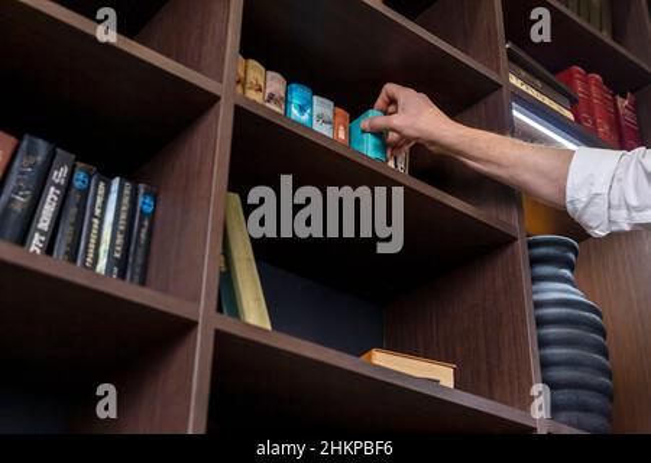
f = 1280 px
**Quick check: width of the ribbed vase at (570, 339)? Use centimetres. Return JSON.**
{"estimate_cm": 12.9}

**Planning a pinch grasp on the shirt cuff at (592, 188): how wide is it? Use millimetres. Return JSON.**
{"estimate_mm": 76}

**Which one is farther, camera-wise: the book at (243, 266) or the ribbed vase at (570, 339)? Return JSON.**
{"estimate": "ribbed vase"}

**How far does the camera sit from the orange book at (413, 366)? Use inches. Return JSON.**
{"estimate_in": 87.8}

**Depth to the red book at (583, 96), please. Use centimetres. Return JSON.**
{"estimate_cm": 303.7}

